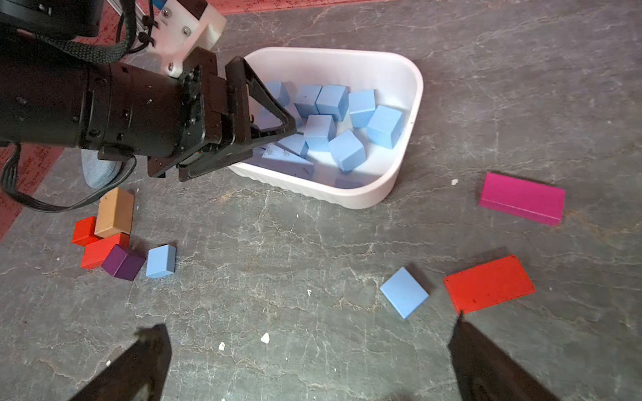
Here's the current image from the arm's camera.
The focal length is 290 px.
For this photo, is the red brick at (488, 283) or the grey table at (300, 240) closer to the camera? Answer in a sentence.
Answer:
The red brick is closest.
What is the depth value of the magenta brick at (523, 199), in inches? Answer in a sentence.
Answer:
It's about 10.5 inches away.
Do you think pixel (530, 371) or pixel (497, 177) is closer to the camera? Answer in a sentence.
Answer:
I'd say pixel (530, 371).
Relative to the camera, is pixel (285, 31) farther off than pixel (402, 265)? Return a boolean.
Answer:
true
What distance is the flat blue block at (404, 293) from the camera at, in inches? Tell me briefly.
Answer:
Close to 10.3 inches.
